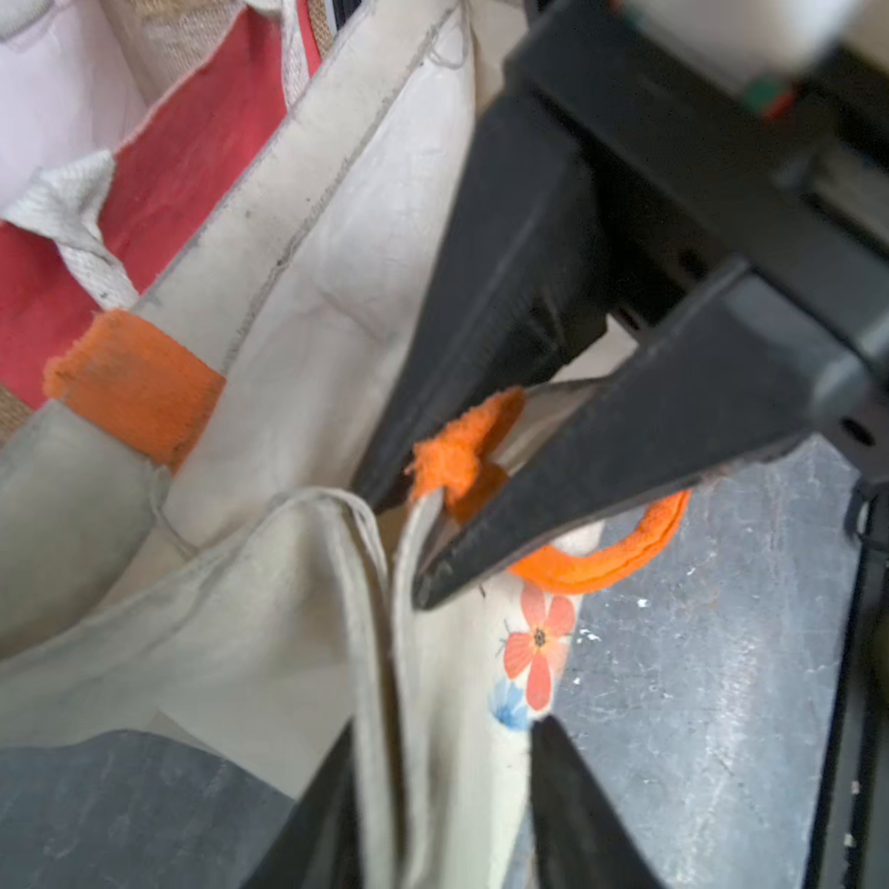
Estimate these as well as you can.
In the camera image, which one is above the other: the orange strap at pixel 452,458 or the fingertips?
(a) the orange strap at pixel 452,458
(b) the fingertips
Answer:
a
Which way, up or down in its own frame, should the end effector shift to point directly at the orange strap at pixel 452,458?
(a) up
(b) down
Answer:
a
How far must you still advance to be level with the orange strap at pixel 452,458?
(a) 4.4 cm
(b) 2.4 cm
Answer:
b
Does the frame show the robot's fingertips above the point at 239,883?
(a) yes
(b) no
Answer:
a
